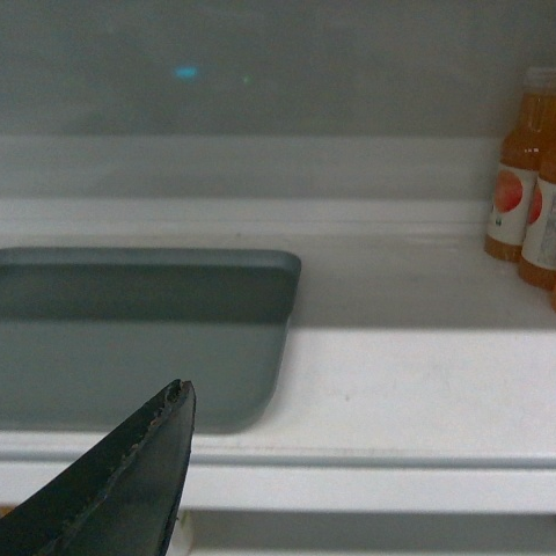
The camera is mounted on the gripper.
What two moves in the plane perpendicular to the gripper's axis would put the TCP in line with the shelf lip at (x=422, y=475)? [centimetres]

Move 4.0 centimetres to the right and 16.7 centimetres down.

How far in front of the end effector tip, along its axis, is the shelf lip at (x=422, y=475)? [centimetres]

The shelf lip at (x=422, y=475): 10.7 centimetres.

